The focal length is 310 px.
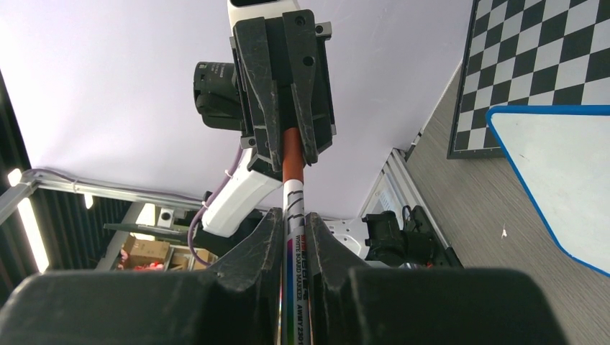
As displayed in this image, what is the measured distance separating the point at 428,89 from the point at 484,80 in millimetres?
206

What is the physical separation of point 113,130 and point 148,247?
332.2cm

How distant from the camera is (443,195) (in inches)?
24.17

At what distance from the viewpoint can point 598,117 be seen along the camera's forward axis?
0.201 metres

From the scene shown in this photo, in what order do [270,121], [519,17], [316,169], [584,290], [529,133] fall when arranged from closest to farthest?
[270,121]
[529,133]
[584,290]
[519,17]
[316,169]

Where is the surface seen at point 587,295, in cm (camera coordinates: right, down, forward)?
(32.0, 13.4, 34.5)

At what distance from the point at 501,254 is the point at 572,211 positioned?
195mm

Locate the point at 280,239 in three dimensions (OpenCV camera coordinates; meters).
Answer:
(-0.008, 0.023, 0.114)

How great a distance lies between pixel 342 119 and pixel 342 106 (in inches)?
1.50

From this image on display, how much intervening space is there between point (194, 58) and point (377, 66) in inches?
15.70

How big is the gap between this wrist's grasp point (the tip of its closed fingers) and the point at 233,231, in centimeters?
38.6

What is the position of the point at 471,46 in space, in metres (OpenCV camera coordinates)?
(0.320, -0.244, 0.579)

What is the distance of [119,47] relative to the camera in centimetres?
64.4

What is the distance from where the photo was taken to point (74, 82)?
2.245 ft

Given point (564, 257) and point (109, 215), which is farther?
point (109, 215)

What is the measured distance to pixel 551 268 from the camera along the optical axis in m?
0.388

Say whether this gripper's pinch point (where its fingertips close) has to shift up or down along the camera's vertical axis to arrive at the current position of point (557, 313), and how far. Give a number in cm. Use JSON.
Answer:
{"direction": "down", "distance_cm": 14.7}

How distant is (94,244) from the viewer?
344.9cm

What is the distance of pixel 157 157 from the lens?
81.2 centimetres

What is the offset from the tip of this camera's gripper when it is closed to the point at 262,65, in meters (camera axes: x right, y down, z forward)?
(-0.023, -0.094, 0.063)

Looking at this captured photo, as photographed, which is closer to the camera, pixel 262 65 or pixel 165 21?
pixel 262 65

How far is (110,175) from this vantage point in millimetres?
841

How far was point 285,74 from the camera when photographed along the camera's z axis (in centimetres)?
23.4

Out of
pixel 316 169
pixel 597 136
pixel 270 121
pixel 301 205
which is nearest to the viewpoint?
pixel 301 205

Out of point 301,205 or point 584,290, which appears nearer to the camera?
point 301,205

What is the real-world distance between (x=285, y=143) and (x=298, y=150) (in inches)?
0.43

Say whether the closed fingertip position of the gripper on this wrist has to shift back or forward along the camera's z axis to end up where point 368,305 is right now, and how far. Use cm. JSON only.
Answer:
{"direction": "back", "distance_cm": 11.6}
